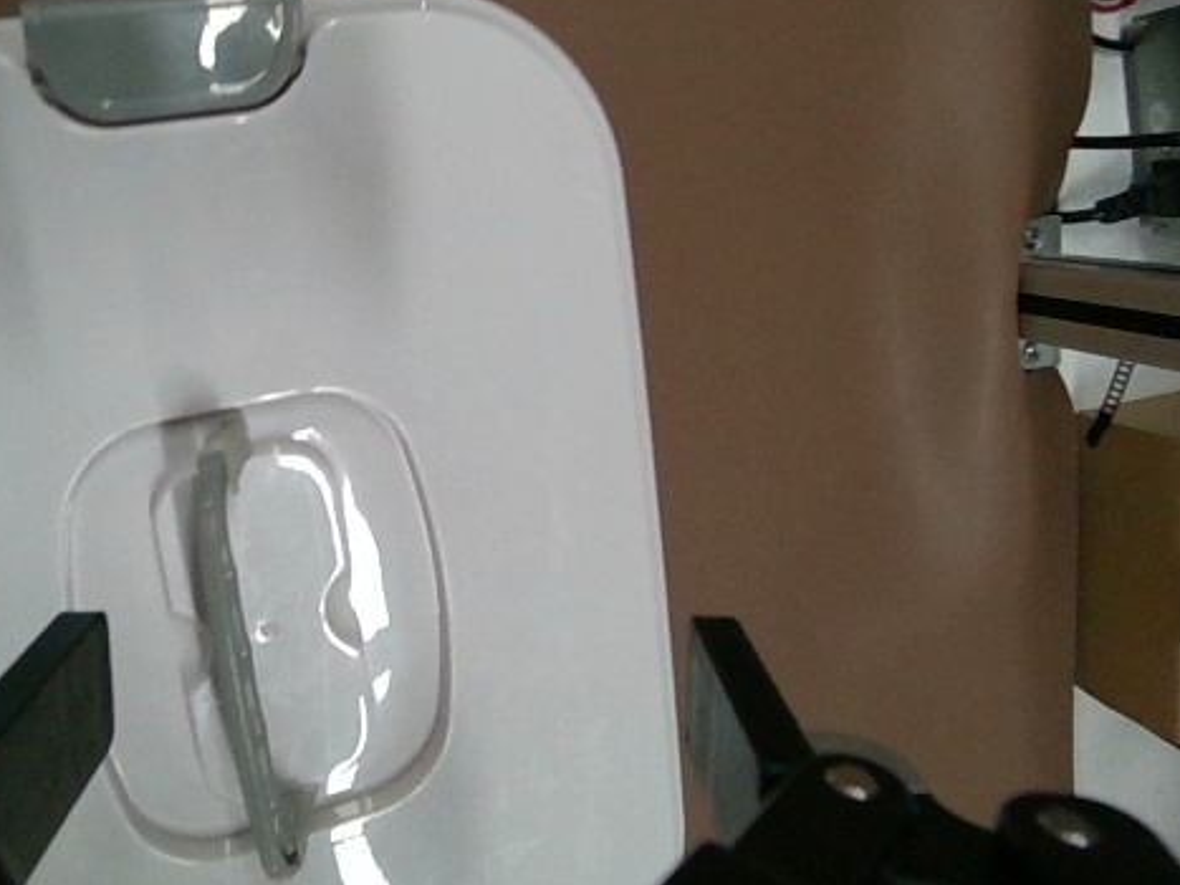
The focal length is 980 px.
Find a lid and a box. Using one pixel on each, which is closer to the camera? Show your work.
Lid: at (269, 383), depth ≈ 25.8 cm
Box: at (1168, 640), depth ≈ 51.2 cm
Comparison: 25.8 < 51.2
Closer: lid
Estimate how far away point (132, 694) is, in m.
0.262
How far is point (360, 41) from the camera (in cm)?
25.0
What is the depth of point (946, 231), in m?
0.488
